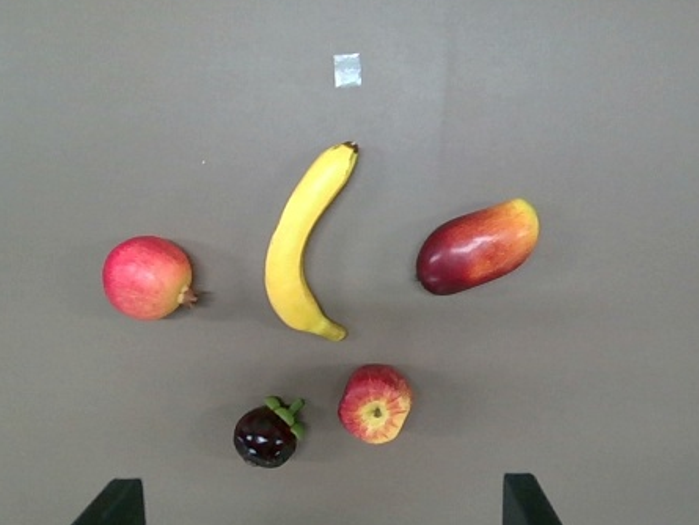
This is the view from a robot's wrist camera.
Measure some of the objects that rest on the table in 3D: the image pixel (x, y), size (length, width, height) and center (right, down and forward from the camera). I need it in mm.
red apple: [374, 404], [62, 61, 63], [24, 128, 586] mm
yellow banana: [288, 290], [183, 76, 31], [-36, -20, 581] mm

